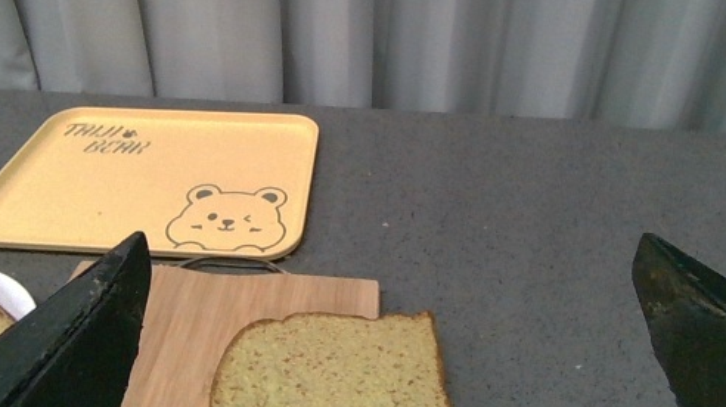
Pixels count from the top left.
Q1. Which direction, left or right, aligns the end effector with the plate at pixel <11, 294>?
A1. left

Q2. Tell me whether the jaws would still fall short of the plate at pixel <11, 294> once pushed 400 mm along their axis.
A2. no

